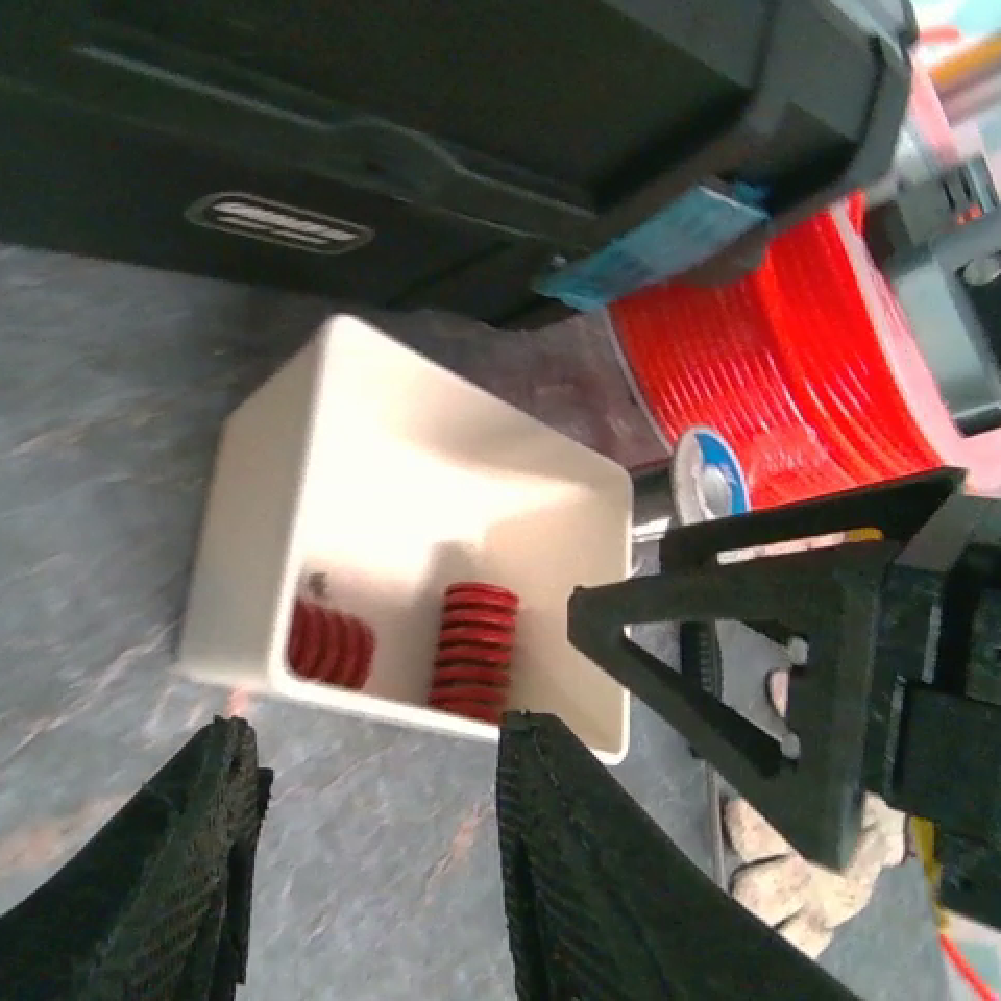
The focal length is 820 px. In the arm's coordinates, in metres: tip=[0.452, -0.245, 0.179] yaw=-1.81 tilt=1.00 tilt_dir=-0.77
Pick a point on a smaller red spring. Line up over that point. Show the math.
Smaller red spring: pixel (472, 666)
Where the gripper would land: (11, 806)
Gap right in the image ≈ 0.149 m
Gap up in the image ≈ 0.051 m
Image right, in the arm's axes = (cos(yaw), sin(yaw)) = (cos(-1.81), sin(-1.81)) = (-0.237, -0.972)
Image up, in the arm's axes = (-sin(yaw), cos(yaw)) = (0.972, -0.237)
Move = gap right × image right + gap up × image up = 0.149 × (-0.237, -0.972) + 0.051 × (0.972, -0.237) = (0.014, -0.157) m
Target = tip + move = (0.452, -0.245) + (0.014, -0.157) = (0.466, -0.402) m
Length of the move = √(0.014² + (-0.157)²) = 0.158 m
Lined up already (within 0.02 m)? 0.158 ≥ 0.02, so no
